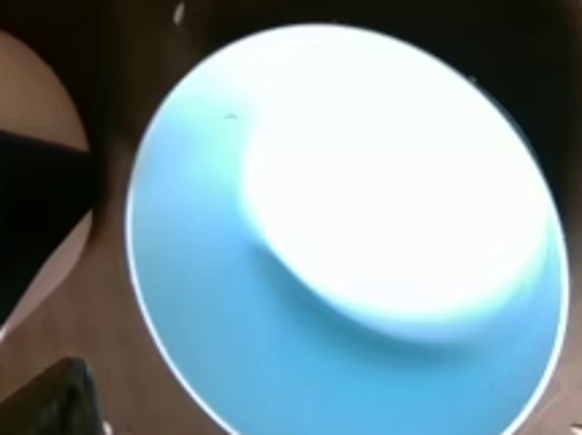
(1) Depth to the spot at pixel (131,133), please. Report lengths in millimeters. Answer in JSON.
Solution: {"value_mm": 295}
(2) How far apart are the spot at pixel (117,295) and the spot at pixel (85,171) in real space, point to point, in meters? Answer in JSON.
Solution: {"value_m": 0.057}
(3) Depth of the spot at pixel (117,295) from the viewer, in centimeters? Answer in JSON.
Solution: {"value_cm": 31.7}
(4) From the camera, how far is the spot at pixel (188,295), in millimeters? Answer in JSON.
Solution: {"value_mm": 259}
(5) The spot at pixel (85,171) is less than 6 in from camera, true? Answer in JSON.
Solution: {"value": false}
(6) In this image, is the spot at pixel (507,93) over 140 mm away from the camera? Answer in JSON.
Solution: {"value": true}
